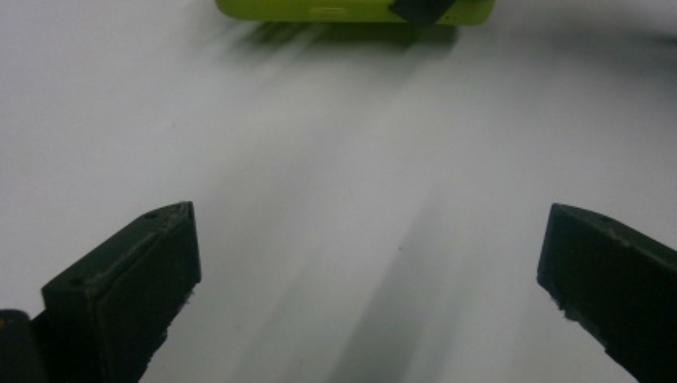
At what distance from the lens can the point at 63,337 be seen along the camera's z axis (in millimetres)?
54

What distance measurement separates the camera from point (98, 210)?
0.147 metres

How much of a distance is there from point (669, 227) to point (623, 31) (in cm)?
16.3

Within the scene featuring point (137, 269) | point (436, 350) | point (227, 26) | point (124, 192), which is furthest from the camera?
point (227, 26)

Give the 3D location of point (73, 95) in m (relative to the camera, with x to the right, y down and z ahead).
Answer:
(-0.136, -0.049, 0.177)

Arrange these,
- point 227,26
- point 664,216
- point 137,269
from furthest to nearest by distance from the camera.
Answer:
point 227,26, point 664,216, point 137,269

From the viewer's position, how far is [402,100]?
196mm

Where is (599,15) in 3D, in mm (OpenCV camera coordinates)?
(195, -132, 259)

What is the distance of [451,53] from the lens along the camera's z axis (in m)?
0.221

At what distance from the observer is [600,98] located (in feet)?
0.698

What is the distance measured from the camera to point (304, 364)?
0.125m

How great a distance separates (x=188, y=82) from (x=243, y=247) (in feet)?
0.333

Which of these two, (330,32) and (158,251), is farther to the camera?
(330,32)

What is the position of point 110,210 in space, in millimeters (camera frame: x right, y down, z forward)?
(-97, 8, 147)

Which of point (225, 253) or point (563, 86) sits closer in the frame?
point (225, 253)

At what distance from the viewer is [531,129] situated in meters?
0.195

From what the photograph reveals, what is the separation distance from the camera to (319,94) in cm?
19.2

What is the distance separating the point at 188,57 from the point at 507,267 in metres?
0.198

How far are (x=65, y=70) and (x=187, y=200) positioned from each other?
4.35 inches

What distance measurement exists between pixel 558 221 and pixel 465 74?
15.3 cm

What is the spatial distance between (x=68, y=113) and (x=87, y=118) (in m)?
0.010

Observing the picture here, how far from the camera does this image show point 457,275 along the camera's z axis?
5.80 inches

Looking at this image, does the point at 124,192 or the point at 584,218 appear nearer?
the point at 584,218
